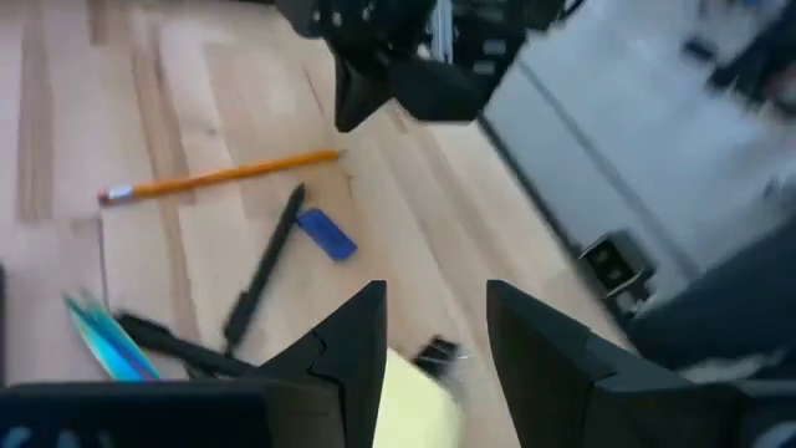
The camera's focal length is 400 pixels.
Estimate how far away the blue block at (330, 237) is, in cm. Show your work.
True size ≈ 5.1 cm
Edge pixels: (304, 211), (349, 256)
Apparent size = √((349 - 304)² + (256 - 211)²) = 64 px
Depth = focal length × true size / apparent size = 400 × 5.1 / 64 = 31.9 cm
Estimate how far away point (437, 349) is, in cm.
28.0
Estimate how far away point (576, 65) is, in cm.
286.1
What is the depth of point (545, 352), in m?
0.072
